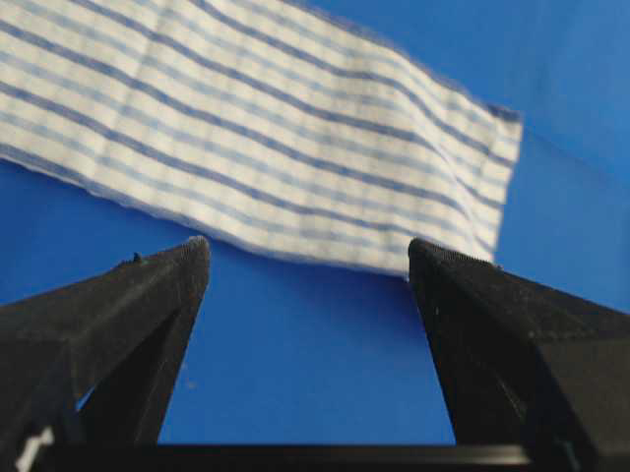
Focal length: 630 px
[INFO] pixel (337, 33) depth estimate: 13.1 inches
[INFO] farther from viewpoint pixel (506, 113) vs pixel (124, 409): pixel (506, 113)
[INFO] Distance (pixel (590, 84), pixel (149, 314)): 16.2 inches
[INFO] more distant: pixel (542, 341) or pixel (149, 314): pixel (149, 314)
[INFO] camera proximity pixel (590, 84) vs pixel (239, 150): pixel (239, 150)
